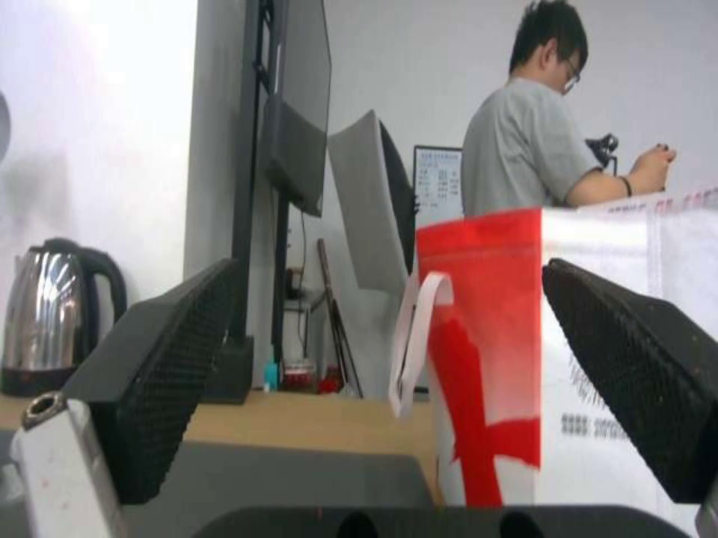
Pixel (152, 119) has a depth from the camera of 33 inches.
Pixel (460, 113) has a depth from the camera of 117 inches.
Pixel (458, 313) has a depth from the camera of 14 inches.
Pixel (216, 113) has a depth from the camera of 39 inches.
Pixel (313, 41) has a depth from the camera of 44 inches.
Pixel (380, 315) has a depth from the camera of 125 inches.
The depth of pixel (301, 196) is 46 inches.
